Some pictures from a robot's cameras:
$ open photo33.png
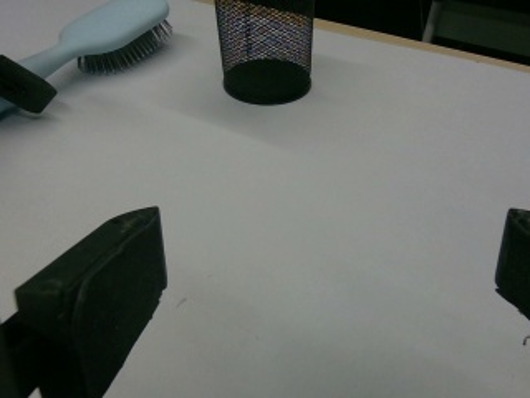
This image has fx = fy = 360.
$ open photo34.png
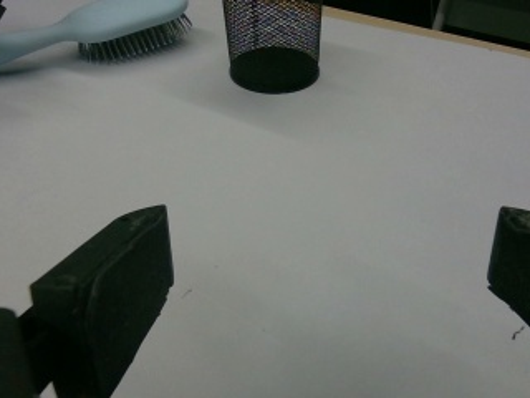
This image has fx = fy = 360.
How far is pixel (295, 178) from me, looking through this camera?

about 23.1 cm

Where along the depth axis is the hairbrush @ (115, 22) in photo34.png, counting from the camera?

about 33.6 cm

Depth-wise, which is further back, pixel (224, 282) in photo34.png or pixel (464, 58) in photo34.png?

pixel (464, 58) in photo34.png

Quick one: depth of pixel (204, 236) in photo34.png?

about 20.1 cm

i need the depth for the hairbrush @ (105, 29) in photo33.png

about 34.7 cm

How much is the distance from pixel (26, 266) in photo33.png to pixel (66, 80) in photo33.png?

about 21.9 cm

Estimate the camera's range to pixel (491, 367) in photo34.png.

about 14.4 cm

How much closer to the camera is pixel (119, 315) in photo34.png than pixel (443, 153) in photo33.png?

19.1 cm

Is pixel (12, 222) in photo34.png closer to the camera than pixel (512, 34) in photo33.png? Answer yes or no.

yes

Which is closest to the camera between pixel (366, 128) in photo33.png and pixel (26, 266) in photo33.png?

pixel (26, 266) in photo33.png

